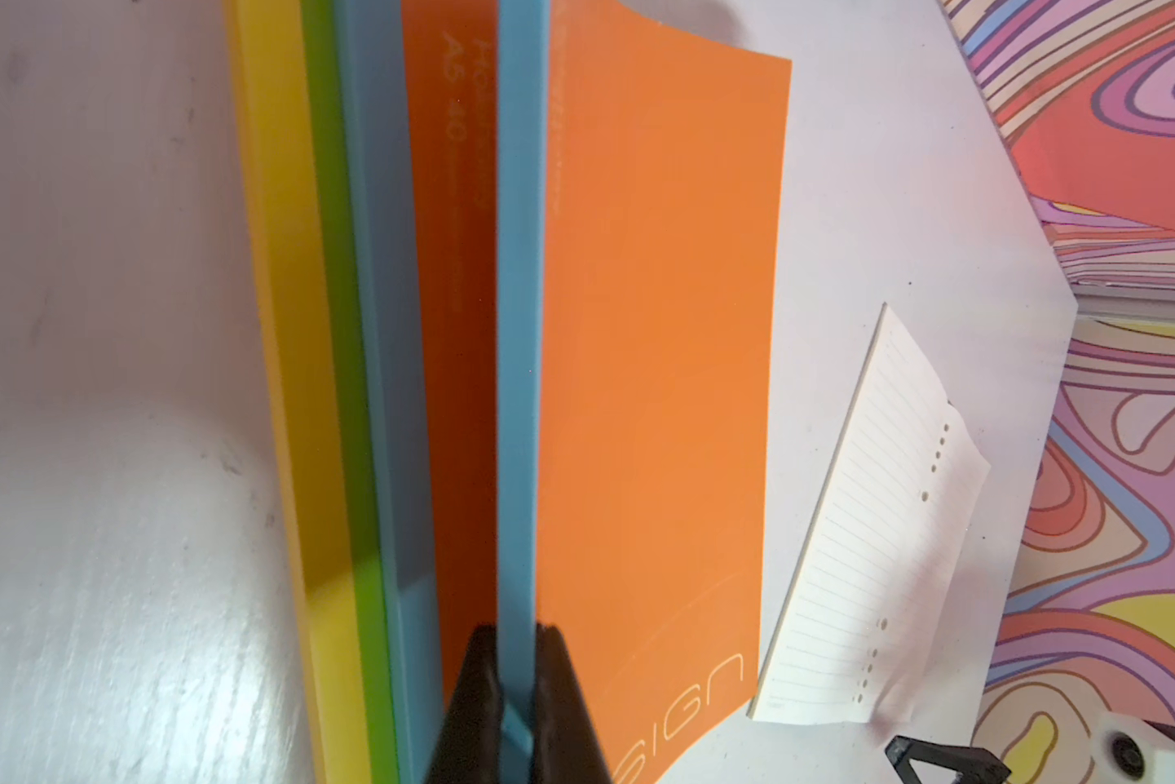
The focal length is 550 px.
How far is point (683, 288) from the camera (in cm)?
15.0
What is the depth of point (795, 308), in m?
0.236
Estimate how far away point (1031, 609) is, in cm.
67.5
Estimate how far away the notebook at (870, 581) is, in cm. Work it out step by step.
True span: about 21.5 cm
Edge pixels: (826, 722), (936, 375)
Span in pixels = sqrt((936 - 826)^2 + (722 - 375)^2) = 364 px
Distance from the camera = focal length * true span / span in pixels = 550 * 21.5 / 364 = 32.5 cm
